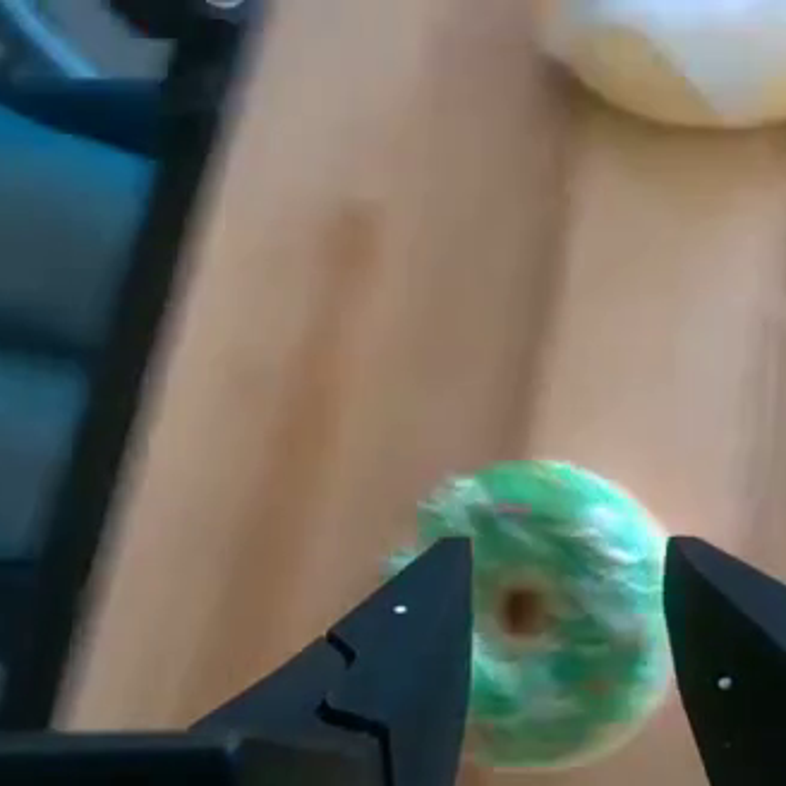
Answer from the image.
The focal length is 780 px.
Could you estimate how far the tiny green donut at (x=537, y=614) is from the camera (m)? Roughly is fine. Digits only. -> 0.12
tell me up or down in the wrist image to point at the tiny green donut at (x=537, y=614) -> down
